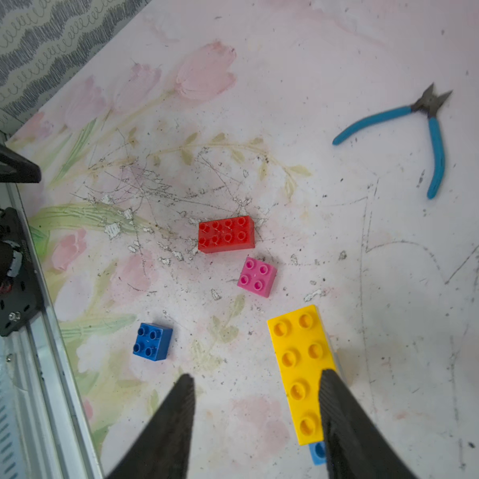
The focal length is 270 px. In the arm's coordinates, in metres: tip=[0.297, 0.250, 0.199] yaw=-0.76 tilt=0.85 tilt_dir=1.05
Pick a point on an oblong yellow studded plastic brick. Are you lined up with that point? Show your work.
Oblong yellow studded plastic brick: at (298, 338)
Going straight down, the gripper lands at: (285, 369)
Offset right in the picture ~ 0.008 m
Offset up in the picture ~ 0.016 m
Picture right, in the arm's axes = (cos(yaw), sin(yaw)) = (cos(-0.76), sin(-0.76)) = (0.725, -0.689)
Picture up, in the arm's axes = (-sin(yaw), cos(yaw)) = (0.689, 0.725)
Move = offset right * picture right + offset up * picture up = 0.008 * (0.725, -0.689) + 0.016 * (0.689, 0.725) = (0.017, 0.006) m
Target = tip + move = (0.297, 0.250) + (0.017, 0.006) = (0.314, 0.256) m
Distance to move = sqrt(0.017**2 + 0.006**2) = 0.018 m
Lined up (within 0.02 m)? 0.018 < 0.02, so yes
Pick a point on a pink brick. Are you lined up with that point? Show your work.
Pink brick: at (258, 273)
Going straight down, the gripper lands at: (285, 369)
Offset right in the picture ~ -0.041 m
Offset up in the picture ~ 0.076 m
Picture right, in the arm's axes = (cos(yaw), sin(yaw)) = (cos(-0.76), sin(-0.76)) = (0.725, -0.689)
Picture up, in the arm's axes = (-sin(yaw), cos(yaw)) = (0.689, 0.725)
Move = offset right * picture right + offset up * picture up = -0.041 * (0.725, -0.689) + 0.076 * (0.689, 0.725) = (0.023, 0.083) m
Target = tip + move = (0.297, 0.250) + (0.023, 0.083) = (0.320, 0.333) m
Distance to move = sqrt(0.023**2 + 0.083**2) = 0.086 m
Lined up (within 0.02 m)? 0.086 >= 0.02, so no
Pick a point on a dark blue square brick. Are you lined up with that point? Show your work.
Dark blue square brick: at (152, 343)
Going straight down, the gripper lands at: (285, 369)
Offset right in the picture ~ -0.162 m
Offset up in the picture ~ 0.011 m
Picture right, in the arm's axes = (cos(yaw), sin(yaw)) = (cos(-0.76), sin(-0.76)) = (0.725, -0.689)
Picture up, in the arm's axes = (-sin(yaw), cos(yaw)) = (0.689, 0.725)
Move = offset right * picture right + offset up * picture up = -0.162 * (0.725, -0.689) + 0.011 * (0.689, 0.725) = (-0.110, 0.120) m
Target = tip + move = (0.297, 0.250) + (-0.110, 0.120) = (0.187, 0.370) m
Distance to move = sqrt((-0.110)**2 + 0.120**2) = 0.163 m
Lined up (within 0.02 m)? 0.163 >= 0.02, so no
